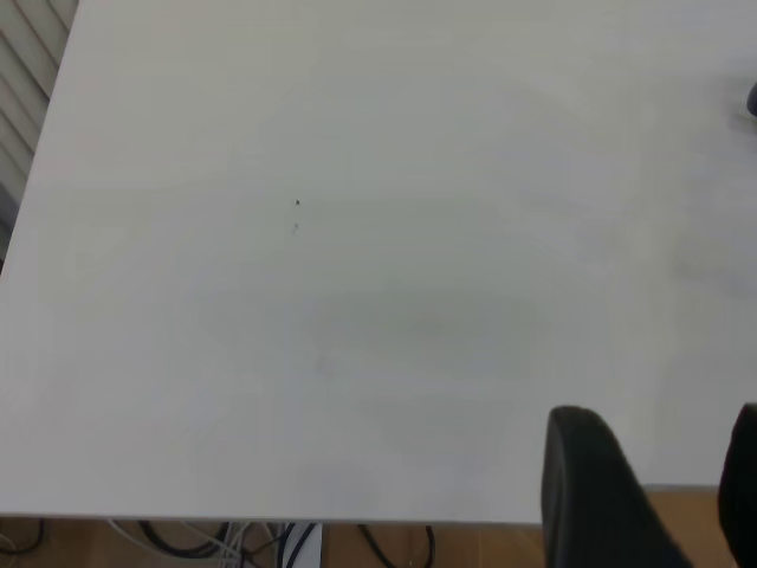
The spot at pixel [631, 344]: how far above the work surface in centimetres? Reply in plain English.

It's 0.0 cm up.

